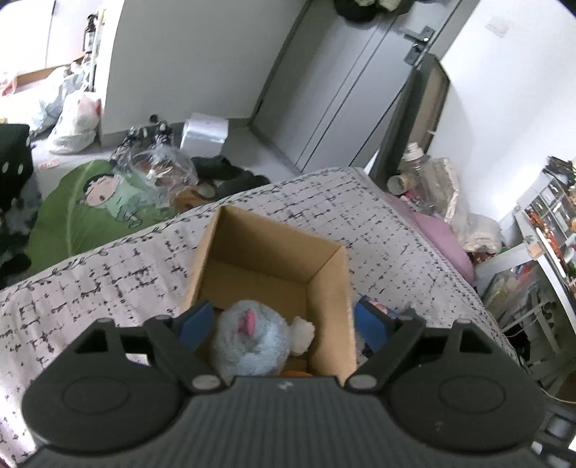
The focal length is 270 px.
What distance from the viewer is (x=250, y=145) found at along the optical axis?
1.48 m

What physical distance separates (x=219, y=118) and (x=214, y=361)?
4.260 ft

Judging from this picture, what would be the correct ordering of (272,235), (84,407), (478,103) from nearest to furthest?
(84,407) < (272,235) < (478,103)

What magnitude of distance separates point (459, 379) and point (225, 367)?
200 millimetres

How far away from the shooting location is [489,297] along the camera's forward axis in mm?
801

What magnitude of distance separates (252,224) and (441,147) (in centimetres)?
100.2

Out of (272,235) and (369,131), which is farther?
(369,131)

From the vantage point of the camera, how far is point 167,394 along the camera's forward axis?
5.2 centimetres

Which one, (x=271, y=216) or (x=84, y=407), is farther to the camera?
(x=271, y=216)

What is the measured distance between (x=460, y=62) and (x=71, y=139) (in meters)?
1.67

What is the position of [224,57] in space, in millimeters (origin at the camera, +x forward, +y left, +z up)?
(1073, 295, 900)

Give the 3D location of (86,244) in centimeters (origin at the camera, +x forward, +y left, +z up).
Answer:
(70.6, 65.0, -1.4)

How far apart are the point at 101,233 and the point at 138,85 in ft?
2.18

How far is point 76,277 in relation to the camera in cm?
23.7

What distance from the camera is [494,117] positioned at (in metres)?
0.72

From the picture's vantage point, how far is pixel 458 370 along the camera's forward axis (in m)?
0.06

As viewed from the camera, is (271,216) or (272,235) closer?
(272,235)

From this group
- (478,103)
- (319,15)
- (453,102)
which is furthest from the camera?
(319,15)

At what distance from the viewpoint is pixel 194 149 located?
44.65 inches

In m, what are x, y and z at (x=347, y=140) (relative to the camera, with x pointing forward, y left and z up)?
(1.218, -0.307, 0.483)

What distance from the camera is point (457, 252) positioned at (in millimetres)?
650

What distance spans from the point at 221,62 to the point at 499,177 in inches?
53.61

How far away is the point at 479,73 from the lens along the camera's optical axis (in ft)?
2.27
